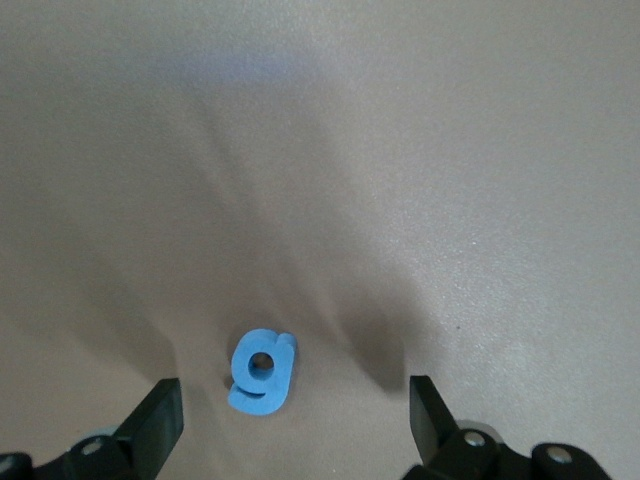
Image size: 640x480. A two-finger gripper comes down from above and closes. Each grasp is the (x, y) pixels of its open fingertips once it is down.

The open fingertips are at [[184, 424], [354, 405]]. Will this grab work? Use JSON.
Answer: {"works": false, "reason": "slips"}

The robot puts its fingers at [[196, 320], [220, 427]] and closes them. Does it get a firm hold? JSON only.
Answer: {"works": false, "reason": "slips"}

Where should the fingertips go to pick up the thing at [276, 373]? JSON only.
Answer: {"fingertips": [[207, 360], [319, 379]]}

